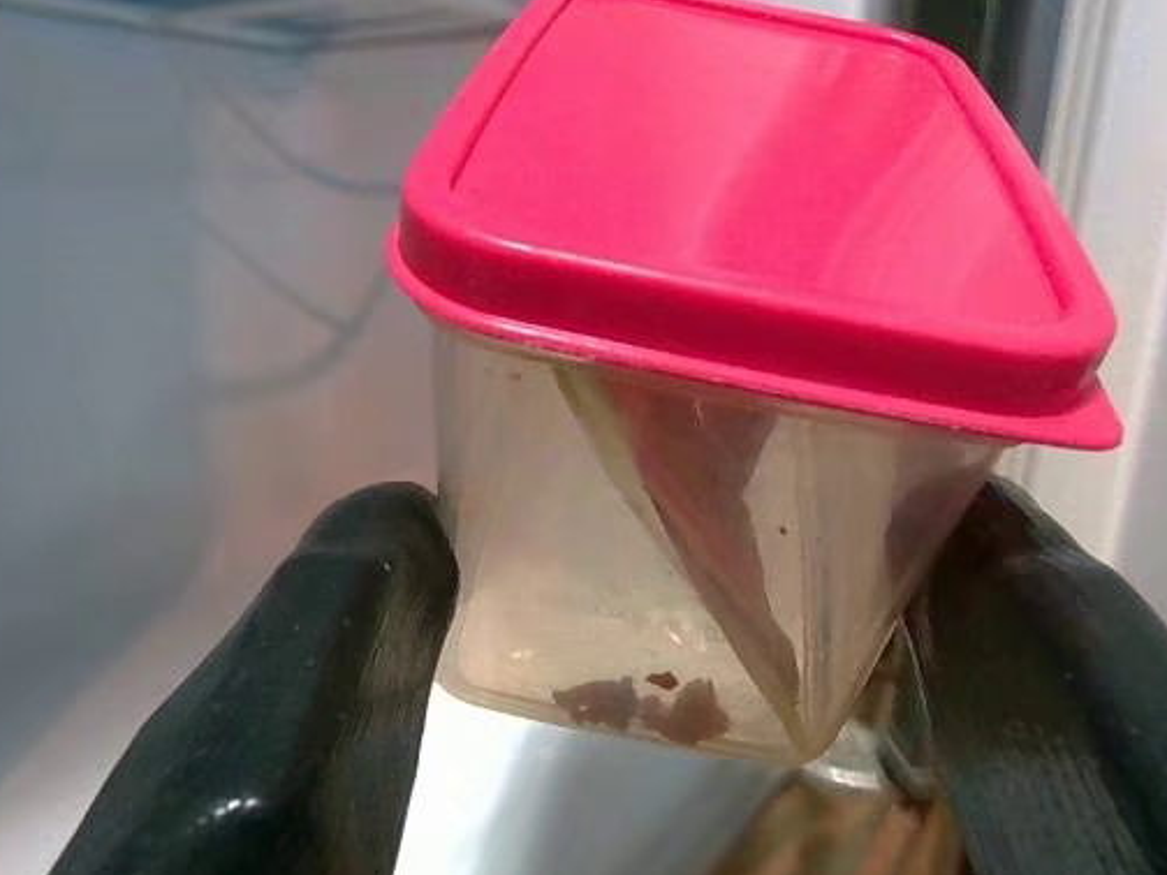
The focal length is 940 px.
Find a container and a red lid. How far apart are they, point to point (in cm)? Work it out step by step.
Container: at (746, 269), depth ≈ 7.2 cm
Red lid: at (684, 184), depth ≈ 8.5 cm
Offset across the image ≈ 1.0 cm
Depth offset = 8.5 - 7.2 = 1.3 cm
Straight-line distance = sqrt(offset across the image^2 + depth offset^2) = sqrt(1.0^2 + 1.3^2) = 1.6 cm
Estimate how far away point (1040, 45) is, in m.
0.219
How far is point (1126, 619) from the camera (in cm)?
7.2
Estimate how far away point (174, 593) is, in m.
0.316
